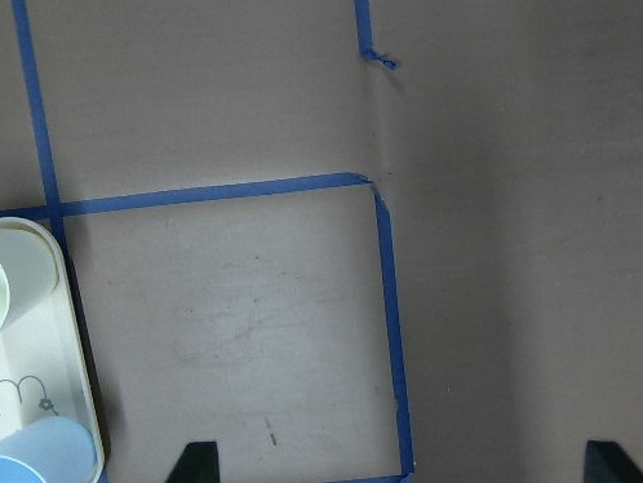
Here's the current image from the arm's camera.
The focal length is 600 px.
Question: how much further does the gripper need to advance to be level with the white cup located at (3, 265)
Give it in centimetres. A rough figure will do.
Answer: 21

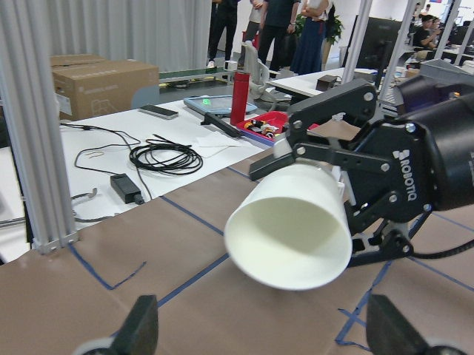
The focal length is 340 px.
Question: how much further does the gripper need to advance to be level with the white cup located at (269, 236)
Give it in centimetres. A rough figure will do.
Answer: 12

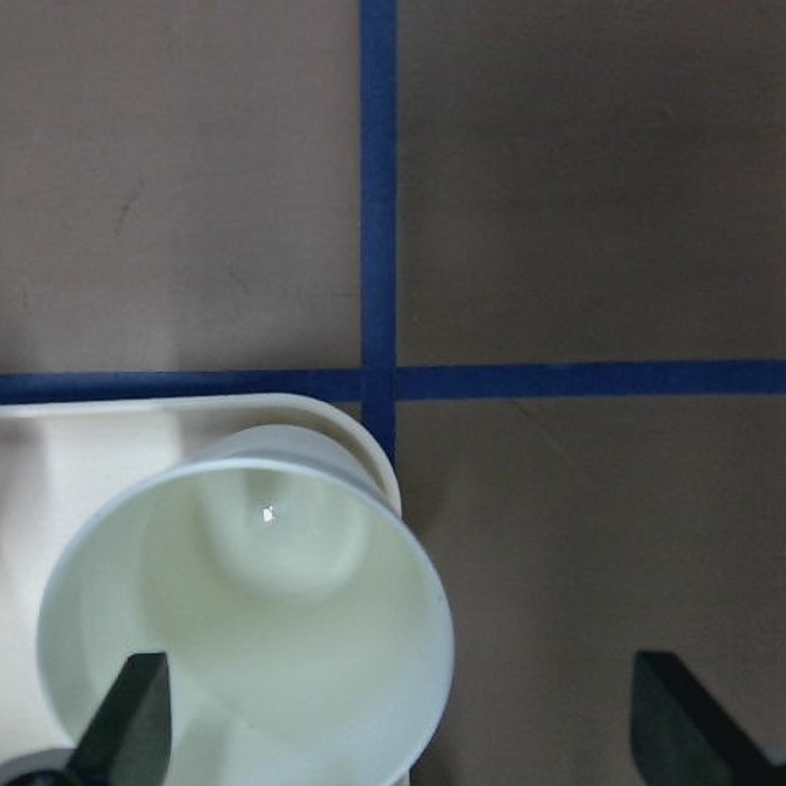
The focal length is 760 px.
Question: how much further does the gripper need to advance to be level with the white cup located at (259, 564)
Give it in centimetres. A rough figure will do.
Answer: 6

